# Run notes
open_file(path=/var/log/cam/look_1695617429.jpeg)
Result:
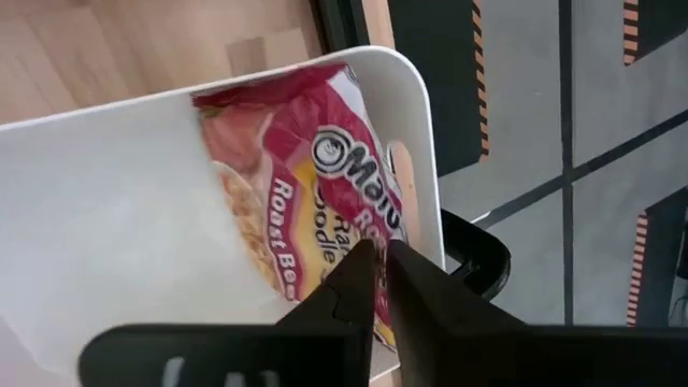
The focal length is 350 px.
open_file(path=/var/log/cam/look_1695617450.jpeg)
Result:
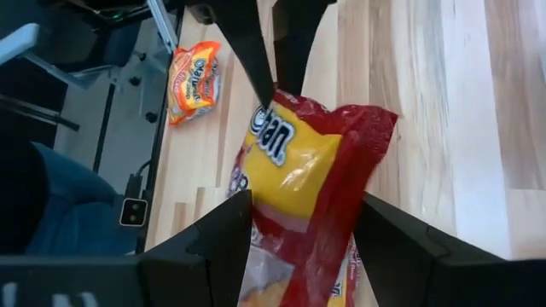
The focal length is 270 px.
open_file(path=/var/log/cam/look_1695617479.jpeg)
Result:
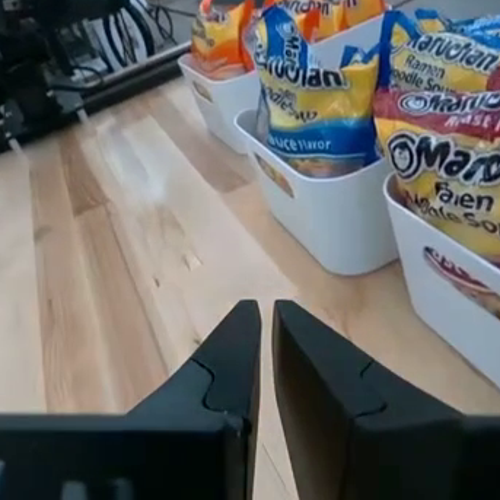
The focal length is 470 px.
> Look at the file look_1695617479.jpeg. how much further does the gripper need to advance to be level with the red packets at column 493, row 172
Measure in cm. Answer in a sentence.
Along the gripper's pointing direction, the red packets at column 493, row 172 lie ahead of the fingertips by 7.6 centimeters.
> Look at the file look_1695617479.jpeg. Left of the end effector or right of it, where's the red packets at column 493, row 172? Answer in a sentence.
With the gripper as reference, the red packets at column 493, row 172 sit to the right.
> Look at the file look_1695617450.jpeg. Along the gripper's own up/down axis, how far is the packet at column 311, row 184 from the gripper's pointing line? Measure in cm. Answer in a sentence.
Looking through the wrist camera, the vertical separation between the gripper's forward line and the packet at column 311, row 184 is 1.5 centimeters up.
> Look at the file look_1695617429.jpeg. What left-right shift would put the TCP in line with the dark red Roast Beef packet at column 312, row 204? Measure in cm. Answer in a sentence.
With respect to the gripper tips, the lateral displacement of the dark red Roast Beef packet at column 312, row 204 is 2.4 centimeters left.
